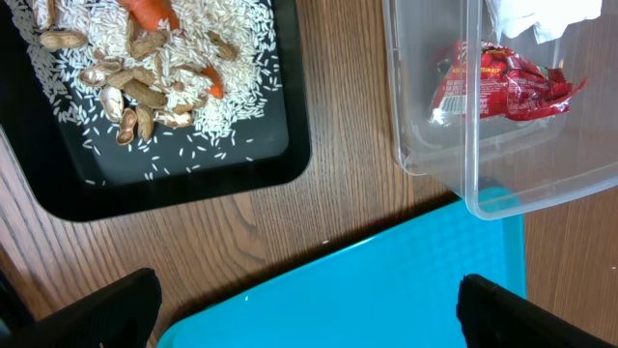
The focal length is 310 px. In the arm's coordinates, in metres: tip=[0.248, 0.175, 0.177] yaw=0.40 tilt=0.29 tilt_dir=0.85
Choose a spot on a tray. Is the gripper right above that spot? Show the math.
Tray: at (59, 164)
Spot straight below the gripper: (253, 145)
Gap right in the picture ≈ -0.140 m
Gap up in the picture ≈ -0.006 m
Picture right, in the arm's axes = (cos(yaw), sin(yaw)) = (cos(0.40), sin(0.40)) = (0.921, 0.389)
Picture up, in the arm's axes = (-sin(yaw), cos(yaw)) = (-0.389, 0.921)
Move = gap right × picture right + gap up × picture up = -0.140 × (0.921, 0.389) + (-0.006) × (-0.389, 0.921) = (-0.127, -0.060) m
New position = tip + move = (0.248, 0.175) + (-0.127, -0.060) = (0.121, 0.115) m
Distance to move = √((-0.127)² + (-0.060)²) = 0.140 m
Lined up (within 0.02 m)? 0.140 ≥ 0.02, so no
